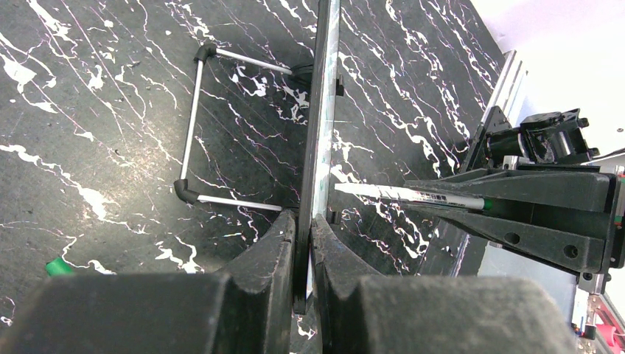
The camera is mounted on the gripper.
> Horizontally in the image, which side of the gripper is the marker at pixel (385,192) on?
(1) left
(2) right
(2)
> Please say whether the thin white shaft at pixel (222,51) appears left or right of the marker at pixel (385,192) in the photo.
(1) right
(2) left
(2)
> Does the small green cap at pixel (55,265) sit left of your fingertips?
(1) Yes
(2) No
(1)
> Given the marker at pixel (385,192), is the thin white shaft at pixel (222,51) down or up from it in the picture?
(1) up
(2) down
(1)
